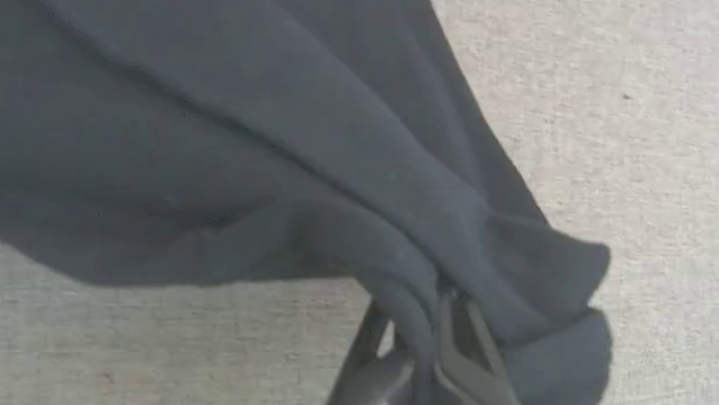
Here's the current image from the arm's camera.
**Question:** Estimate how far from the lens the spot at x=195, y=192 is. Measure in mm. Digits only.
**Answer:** 141

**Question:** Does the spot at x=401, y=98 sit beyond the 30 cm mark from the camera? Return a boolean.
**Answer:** false

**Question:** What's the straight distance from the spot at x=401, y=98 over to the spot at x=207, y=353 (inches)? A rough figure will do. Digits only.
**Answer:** 4

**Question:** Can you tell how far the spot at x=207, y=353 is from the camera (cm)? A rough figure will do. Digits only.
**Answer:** 15

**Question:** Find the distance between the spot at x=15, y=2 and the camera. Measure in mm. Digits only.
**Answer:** 143

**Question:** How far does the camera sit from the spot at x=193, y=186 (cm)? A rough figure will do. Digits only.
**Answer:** 14

